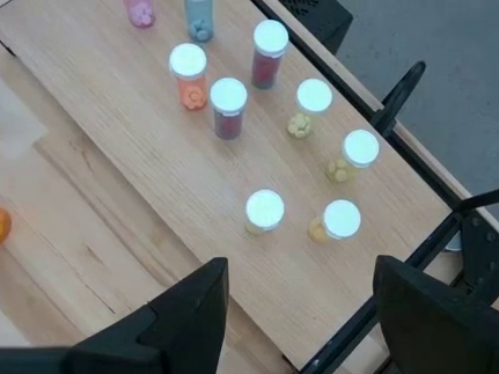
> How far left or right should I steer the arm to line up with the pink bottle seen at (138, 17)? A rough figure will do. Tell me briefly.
126 millimetres to the left, approximately.
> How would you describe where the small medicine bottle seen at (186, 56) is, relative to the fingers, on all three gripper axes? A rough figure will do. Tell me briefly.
Shift 70 millimetres to the left, 65 millimetres up and 198 millimetres forward.
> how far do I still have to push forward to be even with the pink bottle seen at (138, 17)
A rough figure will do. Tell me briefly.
About 270 millimetres.
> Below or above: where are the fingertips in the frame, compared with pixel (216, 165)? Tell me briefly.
In the frame, the fingertips are below pixel (216, 165).
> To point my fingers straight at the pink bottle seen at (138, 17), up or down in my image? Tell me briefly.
It's up.
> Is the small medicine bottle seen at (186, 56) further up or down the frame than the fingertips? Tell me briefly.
In the frame, the small medicine bottle seen at (186, 56) appears further up.
